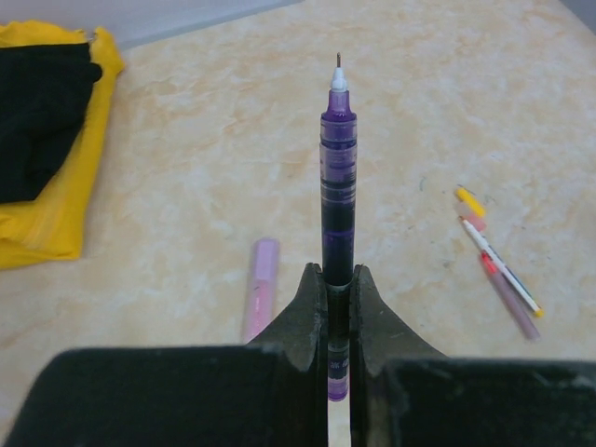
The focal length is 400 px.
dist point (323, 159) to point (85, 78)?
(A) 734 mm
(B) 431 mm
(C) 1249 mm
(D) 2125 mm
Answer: B
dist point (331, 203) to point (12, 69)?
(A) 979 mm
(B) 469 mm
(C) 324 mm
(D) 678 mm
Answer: B
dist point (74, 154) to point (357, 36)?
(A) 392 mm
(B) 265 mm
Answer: A
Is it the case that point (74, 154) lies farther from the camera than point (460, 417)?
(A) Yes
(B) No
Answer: A
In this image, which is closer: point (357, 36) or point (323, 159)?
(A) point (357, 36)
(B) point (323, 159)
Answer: B
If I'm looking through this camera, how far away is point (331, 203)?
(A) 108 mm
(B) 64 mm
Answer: A
